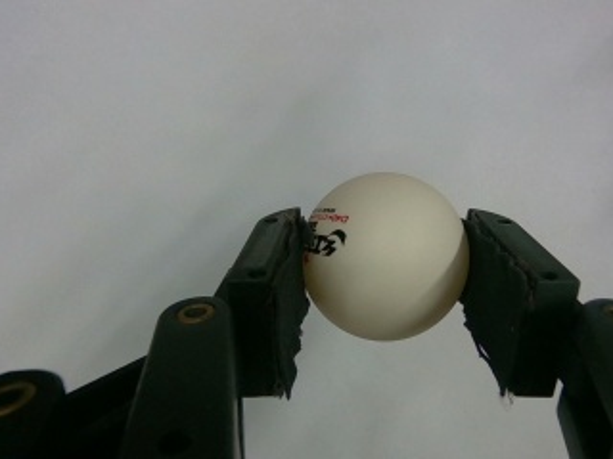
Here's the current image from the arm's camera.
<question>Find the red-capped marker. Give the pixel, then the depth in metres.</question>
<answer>I don't see a red-capped marker.</answer>
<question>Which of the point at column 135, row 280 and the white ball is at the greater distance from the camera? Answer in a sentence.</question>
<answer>Seen from the camera, of the point at column 135, row 280 and the white ball the further one is the point at column 135, row 280.</answer>
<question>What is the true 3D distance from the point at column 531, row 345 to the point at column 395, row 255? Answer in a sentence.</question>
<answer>The distance of the point at column 531, row 345 from the point at column 395, row 255 is about 0.028 metres.</answer>
